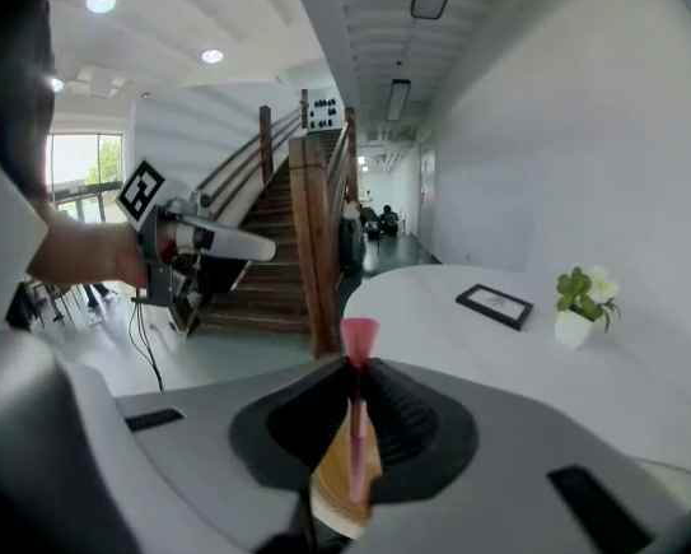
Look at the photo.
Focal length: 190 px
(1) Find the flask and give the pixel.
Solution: The camera can't see the flask from here.
(2) which is nearer, the spot at pixel [349, 213] or the wooden staircase
Solution: the wooden staircase
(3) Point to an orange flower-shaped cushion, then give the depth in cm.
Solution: I don't see the orange flower-shaped cushion anywhere in the frame.
(4) Need to know the nearer one: the spot at pixel [465, 338] or the spot at pixel [232, 106].
Solution: the spot at pixel [465, 338]
